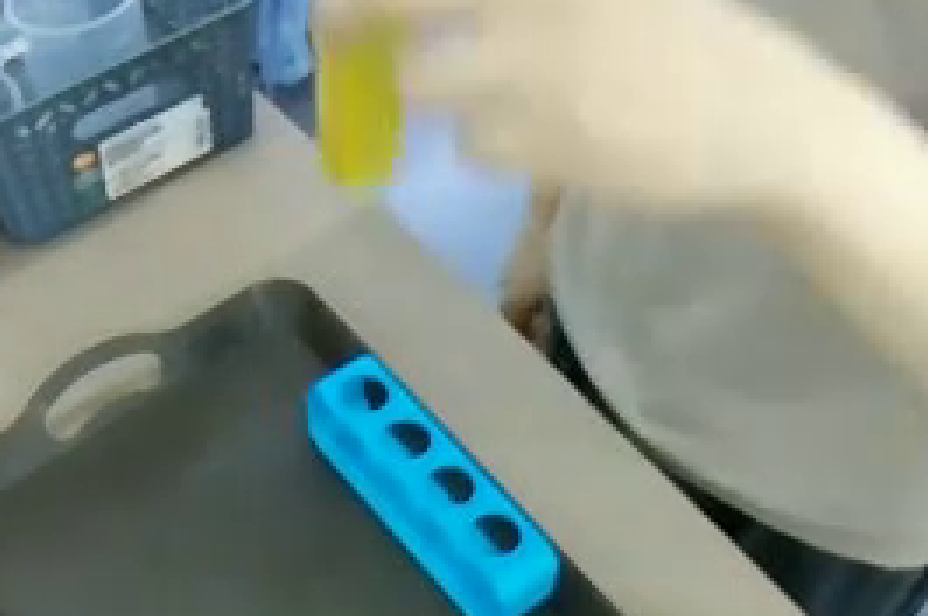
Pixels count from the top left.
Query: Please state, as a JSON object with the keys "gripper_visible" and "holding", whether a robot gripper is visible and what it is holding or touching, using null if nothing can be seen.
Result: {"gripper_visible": false, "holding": null}
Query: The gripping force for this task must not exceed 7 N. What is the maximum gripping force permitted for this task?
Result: 7 N
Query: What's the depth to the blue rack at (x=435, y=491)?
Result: Looks like 67.1 cm.
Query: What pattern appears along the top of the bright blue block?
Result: A row of four round holes
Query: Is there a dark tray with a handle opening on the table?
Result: Yes, a dark tray with a handle opening is on the table.
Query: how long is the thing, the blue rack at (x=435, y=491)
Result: It's 17.8 cm long.
